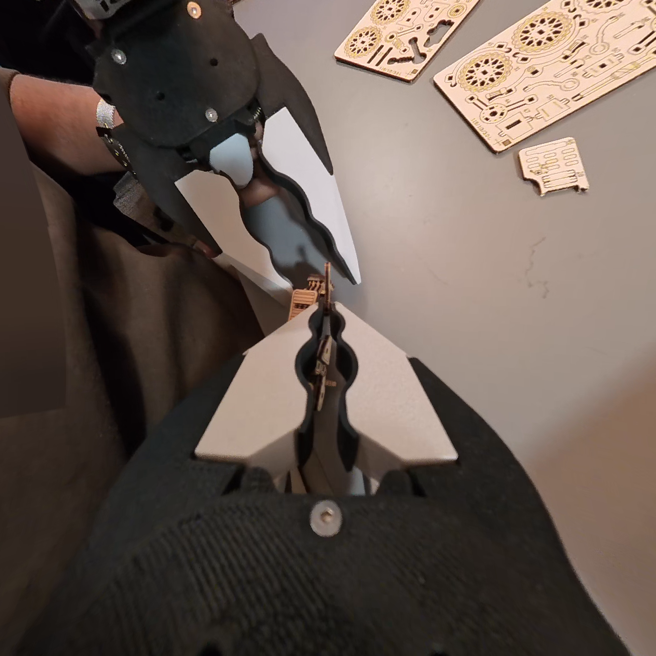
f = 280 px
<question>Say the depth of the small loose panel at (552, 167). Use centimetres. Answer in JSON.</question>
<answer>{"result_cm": 16.6}</answer>
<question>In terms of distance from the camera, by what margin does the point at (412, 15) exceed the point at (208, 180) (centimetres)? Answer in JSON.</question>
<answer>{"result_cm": 9.0}</answer>
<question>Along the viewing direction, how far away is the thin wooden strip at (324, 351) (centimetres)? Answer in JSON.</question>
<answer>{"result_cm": 15.4}</answer>
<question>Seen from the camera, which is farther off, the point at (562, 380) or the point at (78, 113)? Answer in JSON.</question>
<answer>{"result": "point at (78, 113)"}</answer>
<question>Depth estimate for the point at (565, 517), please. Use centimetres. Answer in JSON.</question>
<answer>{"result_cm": 12.7}</answer>
